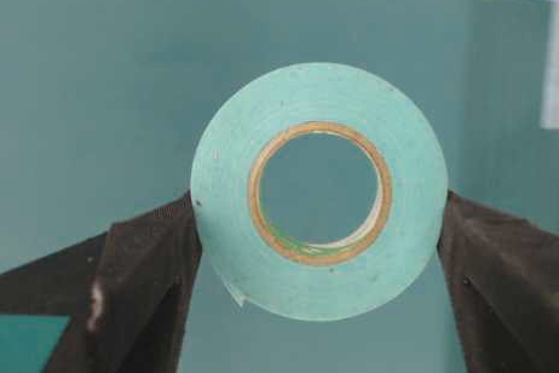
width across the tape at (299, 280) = 5.1 centimetres
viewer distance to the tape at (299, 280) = 16.1 centimetres
